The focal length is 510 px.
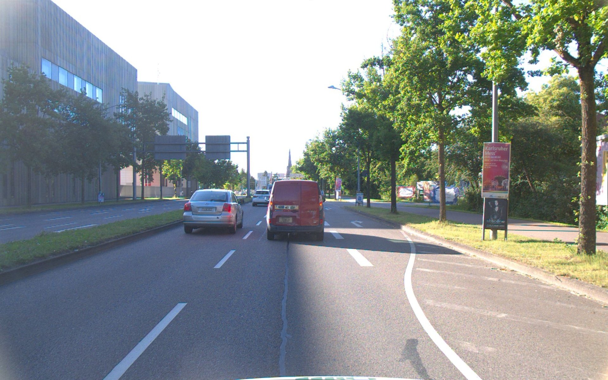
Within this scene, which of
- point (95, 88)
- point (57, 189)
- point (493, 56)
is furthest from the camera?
point (95, 88)

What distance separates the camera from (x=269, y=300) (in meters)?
7.24

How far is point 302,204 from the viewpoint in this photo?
48.1ft

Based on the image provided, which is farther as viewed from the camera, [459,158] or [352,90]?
[459,158]

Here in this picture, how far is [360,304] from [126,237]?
358 inches

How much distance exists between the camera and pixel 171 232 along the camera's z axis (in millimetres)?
17414

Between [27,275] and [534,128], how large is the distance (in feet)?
88.2

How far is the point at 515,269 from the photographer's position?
995 centimetres

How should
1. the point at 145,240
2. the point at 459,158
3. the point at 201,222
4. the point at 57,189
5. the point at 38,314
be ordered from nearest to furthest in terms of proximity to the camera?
the point at 38,314 < the point at 145,240 < the point at 201,222 < the point at 459,158 < the point at 57,189

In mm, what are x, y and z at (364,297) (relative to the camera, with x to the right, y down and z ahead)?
(786, 1509, 7324)

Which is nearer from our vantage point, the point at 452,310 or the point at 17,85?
the point at 452,310

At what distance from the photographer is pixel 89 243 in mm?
11660

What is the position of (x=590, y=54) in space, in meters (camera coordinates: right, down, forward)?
(5.68, -2.55, 10.33)

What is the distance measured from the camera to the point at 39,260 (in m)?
9.24

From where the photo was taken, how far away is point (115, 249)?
1261 cm

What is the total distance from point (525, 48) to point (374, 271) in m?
4.63

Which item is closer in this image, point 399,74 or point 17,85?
point 399,74

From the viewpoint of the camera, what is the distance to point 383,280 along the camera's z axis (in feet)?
28.5

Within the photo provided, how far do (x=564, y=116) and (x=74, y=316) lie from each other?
29435 millimetres

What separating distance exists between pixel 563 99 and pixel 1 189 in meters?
47.1

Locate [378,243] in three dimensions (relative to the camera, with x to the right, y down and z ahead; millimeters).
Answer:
(2014, 1553, 14827)

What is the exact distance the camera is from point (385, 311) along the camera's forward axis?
6.51 metres

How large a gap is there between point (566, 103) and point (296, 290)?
28.8 m
